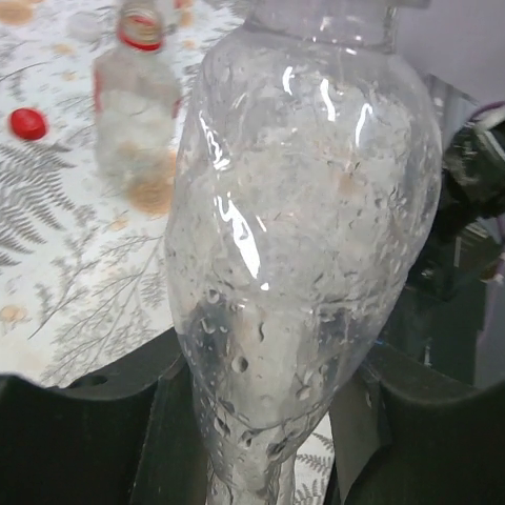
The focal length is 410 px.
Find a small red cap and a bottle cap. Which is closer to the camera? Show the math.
Small red cap: at (26, 123), depth ≈ 36.1 cm
Bottle cap: at (85, 28), depth ≈ 45.4 cm
Comparison: 36.1 < 45.4
Closer to the camera: small red cap
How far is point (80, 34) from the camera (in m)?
0.45
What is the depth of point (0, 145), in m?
0.35
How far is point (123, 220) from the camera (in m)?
0.36
